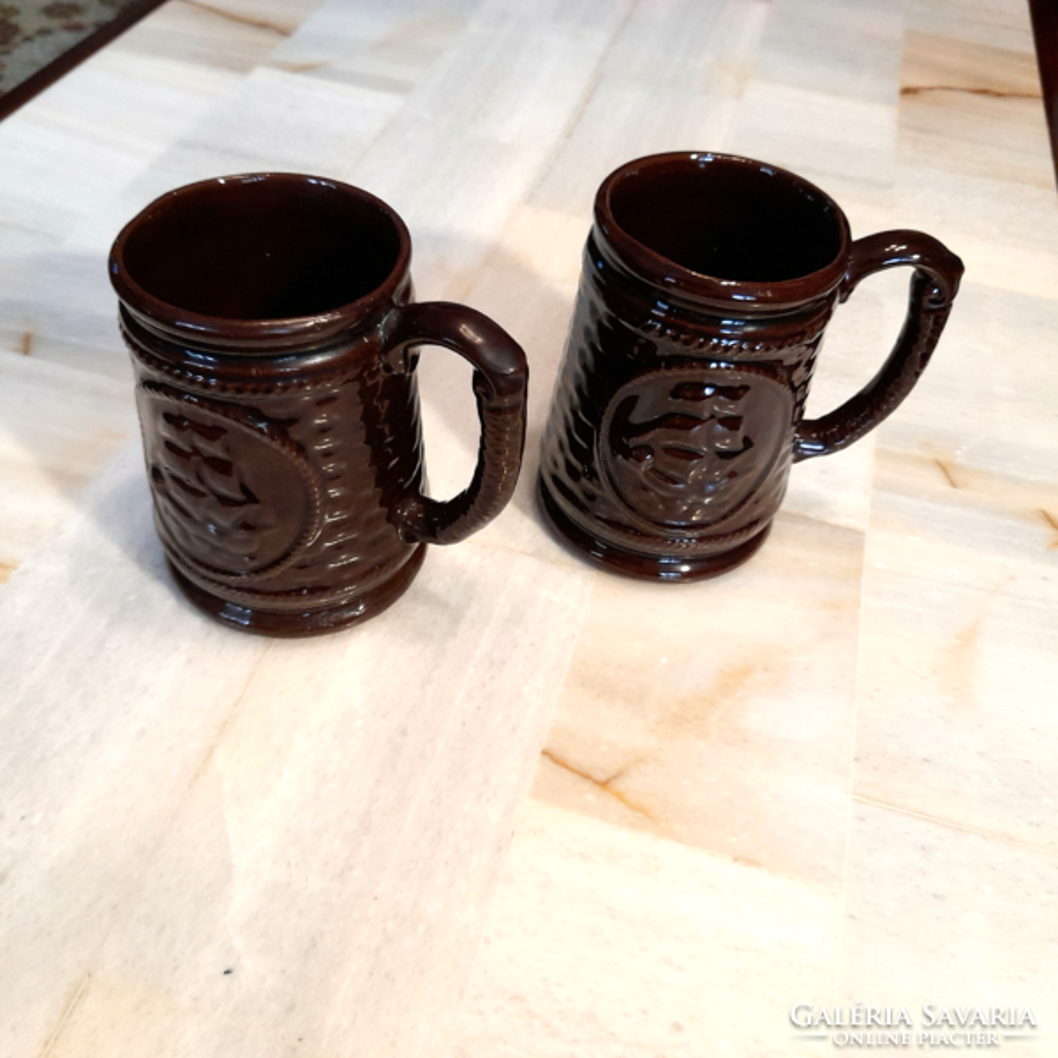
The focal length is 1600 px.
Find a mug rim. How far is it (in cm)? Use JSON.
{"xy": [253, 327], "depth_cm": 45.4}
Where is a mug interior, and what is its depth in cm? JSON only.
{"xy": [263, 245], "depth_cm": 53.0}
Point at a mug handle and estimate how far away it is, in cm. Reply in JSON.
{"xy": [491, 413], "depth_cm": 48.6}
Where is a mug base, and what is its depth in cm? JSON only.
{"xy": [305, 618], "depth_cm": 53.8}
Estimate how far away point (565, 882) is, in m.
0.49
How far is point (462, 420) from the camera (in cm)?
65.4
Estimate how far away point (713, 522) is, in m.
0.55
